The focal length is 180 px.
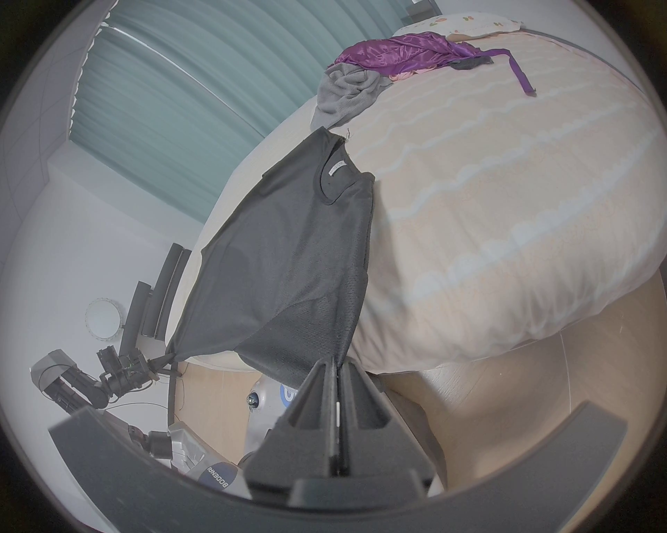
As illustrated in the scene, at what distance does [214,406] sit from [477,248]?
1.611 m

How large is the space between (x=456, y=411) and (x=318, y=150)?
0.679 meters

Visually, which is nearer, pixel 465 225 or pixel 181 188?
pixel 465 225

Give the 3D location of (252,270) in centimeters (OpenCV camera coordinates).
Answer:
(-13.4, 0.6, 28.1)

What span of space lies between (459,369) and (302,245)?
48.6cm

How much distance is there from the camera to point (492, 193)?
0.372 feet

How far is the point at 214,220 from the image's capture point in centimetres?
81.0

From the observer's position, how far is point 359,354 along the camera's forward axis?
0.151 meters

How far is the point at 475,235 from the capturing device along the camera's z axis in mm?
114

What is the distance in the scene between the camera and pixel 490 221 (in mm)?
109

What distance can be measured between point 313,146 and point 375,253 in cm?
28.8

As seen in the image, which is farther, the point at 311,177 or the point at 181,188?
the point at 181,188

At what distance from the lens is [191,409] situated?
1.124m

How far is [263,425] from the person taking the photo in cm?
34.0

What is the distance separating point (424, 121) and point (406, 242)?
0.659 ft

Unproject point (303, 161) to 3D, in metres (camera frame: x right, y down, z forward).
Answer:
(-0.059, -0.208, 0.325)

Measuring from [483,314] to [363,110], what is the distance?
44.1 centimetres

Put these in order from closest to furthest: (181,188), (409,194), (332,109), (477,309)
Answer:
1. (477,309)
2. (409,194)
3. (332,109)
4. (181,188)

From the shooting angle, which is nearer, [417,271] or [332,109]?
[417,271]

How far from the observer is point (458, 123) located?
0.159 m

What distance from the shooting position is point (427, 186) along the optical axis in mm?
156

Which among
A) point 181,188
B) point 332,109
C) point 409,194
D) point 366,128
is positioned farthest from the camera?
point 181,188

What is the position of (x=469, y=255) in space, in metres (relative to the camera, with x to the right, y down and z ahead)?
(0.099, -0.008, 0.113)
